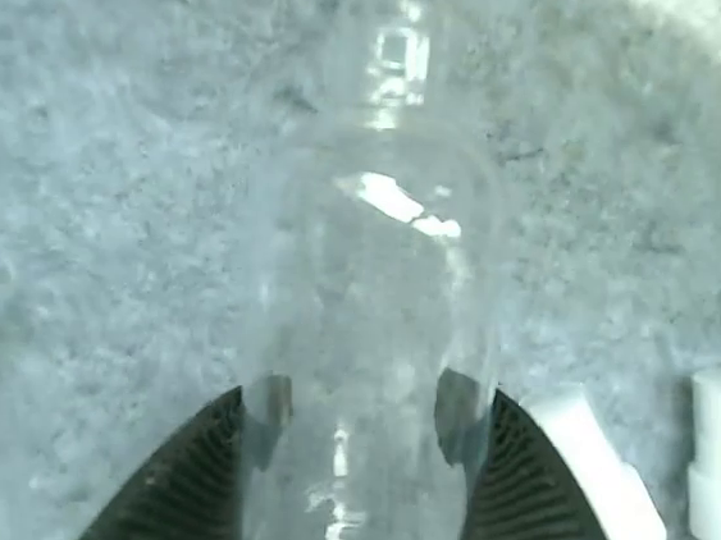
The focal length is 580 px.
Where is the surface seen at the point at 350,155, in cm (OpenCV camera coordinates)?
(-0.2, -2.5, 12.6)

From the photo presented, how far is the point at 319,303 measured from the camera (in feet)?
0.421

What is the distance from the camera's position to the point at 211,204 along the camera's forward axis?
0.140m

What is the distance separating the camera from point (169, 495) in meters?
0.087

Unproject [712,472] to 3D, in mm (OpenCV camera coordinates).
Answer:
(82, 47, 132)

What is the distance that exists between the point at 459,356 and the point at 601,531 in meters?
0.052

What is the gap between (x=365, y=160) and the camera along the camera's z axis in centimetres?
12.5

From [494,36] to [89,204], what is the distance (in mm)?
103

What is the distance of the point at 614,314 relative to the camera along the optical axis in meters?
0.139

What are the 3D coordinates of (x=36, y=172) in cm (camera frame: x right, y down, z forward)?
(-7.8, -2.3, 14.1)

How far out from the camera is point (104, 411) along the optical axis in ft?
0.485

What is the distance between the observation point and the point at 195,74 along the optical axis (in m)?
0.137

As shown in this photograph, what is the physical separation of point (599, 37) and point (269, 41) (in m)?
0.075

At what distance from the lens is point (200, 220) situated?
14.1cm

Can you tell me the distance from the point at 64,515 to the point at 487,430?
11.5cm

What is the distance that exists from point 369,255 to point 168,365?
0.061 m

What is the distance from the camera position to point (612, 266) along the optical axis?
0.452 ft

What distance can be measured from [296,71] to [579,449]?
0.107 meters

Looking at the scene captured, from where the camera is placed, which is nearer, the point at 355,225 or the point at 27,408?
the point at 355,225
